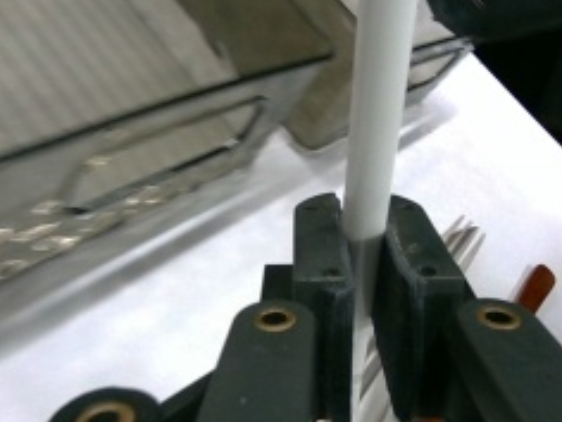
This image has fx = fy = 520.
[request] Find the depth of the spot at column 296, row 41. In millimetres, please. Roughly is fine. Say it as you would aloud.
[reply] Two hundred twenty-two millimetres
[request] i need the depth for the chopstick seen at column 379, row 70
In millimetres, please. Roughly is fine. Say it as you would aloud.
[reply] Seventy-six millimetres
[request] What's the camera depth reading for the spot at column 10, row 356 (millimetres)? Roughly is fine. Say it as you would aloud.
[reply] One hundred seventy millimetres
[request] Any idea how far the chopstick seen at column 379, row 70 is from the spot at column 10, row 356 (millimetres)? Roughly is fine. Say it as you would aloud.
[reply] One hundred fifty-three millimetres
